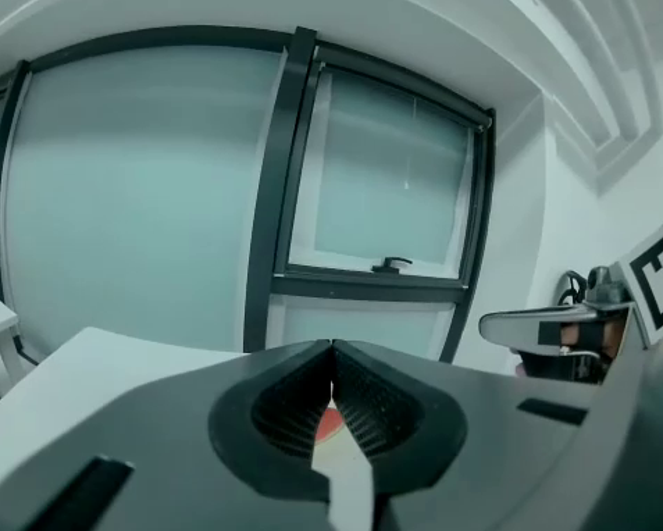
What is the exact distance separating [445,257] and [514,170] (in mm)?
490

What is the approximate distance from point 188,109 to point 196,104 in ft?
0.111

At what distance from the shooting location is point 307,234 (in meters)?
0.735

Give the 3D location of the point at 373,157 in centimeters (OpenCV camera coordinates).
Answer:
(15.9, -40.1, 71.2)

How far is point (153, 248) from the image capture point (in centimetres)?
61.3

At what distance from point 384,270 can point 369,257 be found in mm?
78

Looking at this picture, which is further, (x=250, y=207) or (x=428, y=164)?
(x=428, y=164)

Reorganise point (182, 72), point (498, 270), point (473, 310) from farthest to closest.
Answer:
point (473, 310), point (498, 270), point (182, 72)

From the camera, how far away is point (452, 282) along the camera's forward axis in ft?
2.835

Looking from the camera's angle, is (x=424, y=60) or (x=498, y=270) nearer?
(x=424, y=60)

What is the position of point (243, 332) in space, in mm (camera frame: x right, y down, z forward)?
(-287, 229, 663)

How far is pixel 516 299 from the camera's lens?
2.197 feet

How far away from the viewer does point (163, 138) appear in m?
0.529

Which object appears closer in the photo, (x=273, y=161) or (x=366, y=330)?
(x=273, y=161)

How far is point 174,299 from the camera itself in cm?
67.2

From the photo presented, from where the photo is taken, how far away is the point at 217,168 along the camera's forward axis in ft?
1.978

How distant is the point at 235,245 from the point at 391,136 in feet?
2.334

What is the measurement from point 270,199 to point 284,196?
5.0cm

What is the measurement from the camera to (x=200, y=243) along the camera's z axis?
25.58 inches

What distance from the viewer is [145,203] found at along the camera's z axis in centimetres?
57.0

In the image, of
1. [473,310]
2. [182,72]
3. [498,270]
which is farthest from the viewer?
[473,310]

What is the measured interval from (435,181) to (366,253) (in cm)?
43.5

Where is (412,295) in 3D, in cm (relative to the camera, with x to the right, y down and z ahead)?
(32.5, 12.6, 82.8)
